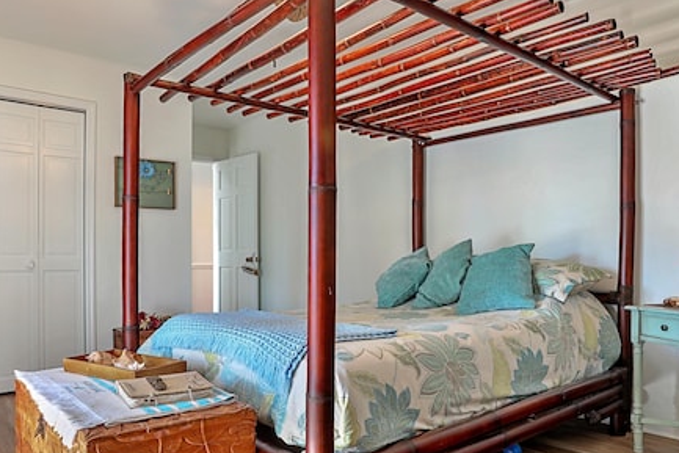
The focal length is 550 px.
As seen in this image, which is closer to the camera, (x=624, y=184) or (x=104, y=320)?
(x=624, y=184)

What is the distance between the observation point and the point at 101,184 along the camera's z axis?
429 centimetres

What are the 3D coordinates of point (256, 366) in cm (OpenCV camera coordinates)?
(-29, 49, 193)

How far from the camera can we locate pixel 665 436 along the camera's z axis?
275 cm

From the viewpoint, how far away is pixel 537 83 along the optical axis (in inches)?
106

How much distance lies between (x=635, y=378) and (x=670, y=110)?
1412 mm

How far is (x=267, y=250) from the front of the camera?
5.63 meters

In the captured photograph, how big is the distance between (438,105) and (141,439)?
2.34 metres

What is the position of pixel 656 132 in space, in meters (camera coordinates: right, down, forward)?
(1.71, -0.51, 2.87)

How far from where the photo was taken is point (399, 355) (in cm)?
189

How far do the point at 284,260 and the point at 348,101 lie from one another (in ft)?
8.78

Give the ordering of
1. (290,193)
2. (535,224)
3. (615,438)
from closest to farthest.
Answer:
1. (615,438)
2. (535,224)
3. (290,193)

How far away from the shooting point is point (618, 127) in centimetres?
299

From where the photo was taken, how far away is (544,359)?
2.43 m

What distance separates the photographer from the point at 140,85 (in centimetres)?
255

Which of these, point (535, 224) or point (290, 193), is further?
point (290, 193)

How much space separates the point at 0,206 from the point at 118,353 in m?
2.23

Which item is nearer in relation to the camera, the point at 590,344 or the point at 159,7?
the point at 590,344

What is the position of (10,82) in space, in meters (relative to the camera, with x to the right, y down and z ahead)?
(-2.26, -0.99, 3.93)

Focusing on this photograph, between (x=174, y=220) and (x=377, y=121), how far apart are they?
2073 millimetres

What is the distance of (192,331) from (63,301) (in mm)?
2272

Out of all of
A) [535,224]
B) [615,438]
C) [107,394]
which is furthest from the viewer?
[535,224]

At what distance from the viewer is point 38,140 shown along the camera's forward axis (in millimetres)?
4061
